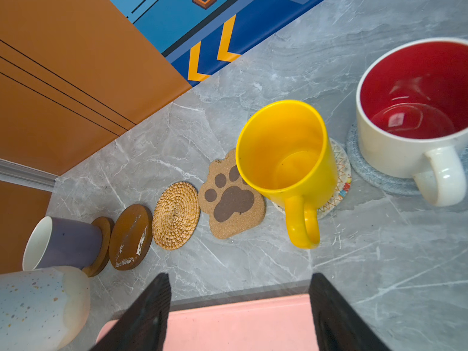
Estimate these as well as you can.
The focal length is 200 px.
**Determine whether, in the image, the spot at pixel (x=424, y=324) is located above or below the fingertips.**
In the image, the spot at pixel (x=424, y=324) is below the fingertips.

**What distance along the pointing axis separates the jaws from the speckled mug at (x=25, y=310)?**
6.0 centimeters along the approach axis.

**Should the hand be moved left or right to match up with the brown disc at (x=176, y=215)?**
Hmm, left.

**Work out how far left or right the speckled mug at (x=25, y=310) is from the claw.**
Close to 21.3 centimeters to the left.

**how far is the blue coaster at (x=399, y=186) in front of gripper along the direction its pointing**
10.9 centimeters from the fingertips.

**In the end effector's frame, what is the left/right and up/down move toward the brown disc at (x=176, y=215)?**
It's 10.8 centimeters to the left and 13.4 centimeters down.

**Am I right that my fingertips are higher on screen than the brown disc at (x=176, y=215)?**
No.

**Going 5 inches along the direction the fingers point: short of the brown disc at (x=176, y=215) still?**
yes

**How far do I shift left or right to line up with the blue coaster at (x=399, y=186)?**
15.8 centimeters to the right or so.

